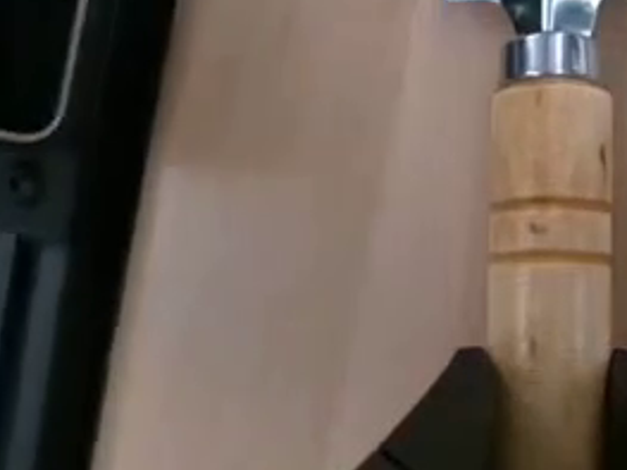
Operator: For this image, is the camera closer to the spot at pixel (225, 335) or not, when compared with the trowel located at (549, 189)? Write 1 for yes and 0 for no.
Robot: 0
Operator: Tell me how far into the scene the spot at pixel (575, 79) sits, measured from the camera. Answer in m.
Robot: 0.098 m.
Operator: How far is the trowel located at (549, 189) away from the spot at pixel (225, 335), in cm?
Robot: 7.0 cm.
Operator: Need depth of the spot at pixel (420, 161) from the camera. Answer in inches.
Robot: 4.9 in.
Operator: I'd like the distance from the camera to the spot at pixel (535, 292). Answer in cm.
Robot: 9.4 cm.
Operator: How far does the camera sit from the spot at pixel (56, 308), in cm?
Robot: 15.6 cm.
